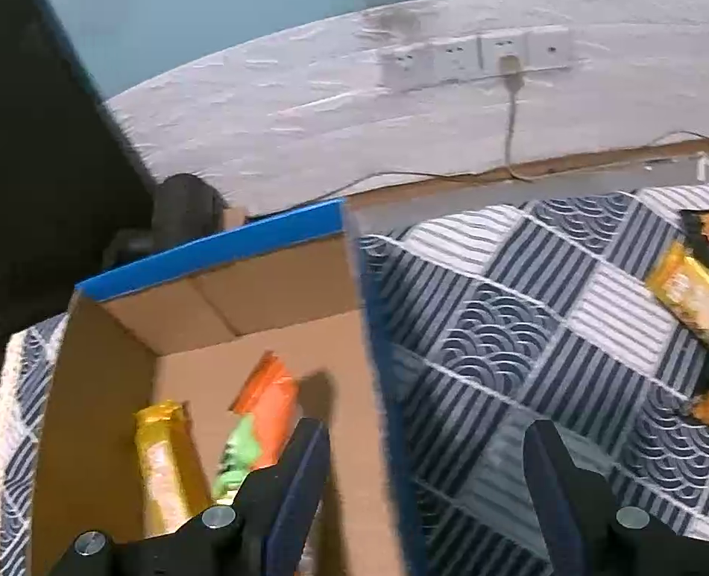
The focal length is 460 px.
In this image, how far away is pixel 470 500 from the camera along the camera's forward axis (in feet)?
0.832

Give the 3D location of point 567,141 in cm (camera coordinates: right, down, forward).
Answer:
(43.4, -31.4, 84.6)

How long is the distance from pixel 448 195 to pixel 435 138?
135 mm

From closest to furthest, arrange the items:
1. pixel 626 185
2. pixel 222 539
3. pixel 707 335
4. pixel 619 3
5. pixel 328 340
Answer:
1. pixel 222 539
2. pixel 707 335
3. pixel 328 340
4. pixel 619 3
5. pixel 626 185

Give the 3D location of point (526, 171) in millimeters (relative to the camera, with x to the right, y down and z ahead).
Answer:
(357, -252, 896)

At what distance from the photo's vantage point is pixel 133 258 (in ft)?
2.487

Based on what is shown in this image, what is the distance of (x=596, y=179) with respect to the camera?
33.94 inches

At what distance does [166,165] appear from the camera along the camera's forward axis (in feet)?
2.839

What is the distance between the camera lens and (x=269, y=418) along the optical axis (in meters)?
0.265

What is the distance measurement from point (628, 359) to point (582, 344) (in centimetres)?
3.7

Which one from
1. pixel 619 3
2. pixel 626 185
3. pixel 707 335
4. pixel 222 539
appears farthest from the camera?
pixel 626 185

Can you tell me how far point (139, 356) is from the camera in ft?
1.220

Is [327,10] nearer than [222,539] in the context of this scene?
No

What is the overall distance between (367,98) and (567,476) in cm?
79.6

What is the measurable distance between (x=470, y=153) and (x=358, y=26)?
35.2cm

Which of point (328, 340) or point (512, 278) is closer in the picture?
point (512, 278)

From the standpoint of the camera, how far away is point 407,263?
0.370 meters

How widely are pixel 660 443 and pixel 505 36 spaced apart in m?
0.694

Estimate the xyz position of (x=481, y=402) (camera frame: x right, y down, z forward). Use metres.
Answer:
(0.082, 0.075, 0.284)

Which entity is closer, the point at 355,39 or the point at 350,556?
the point at 350,556

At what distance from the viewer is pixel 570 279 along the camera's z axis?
32.0 cm

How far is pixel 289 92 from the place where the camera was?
764 mm

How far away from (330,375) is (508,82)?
2.203ft
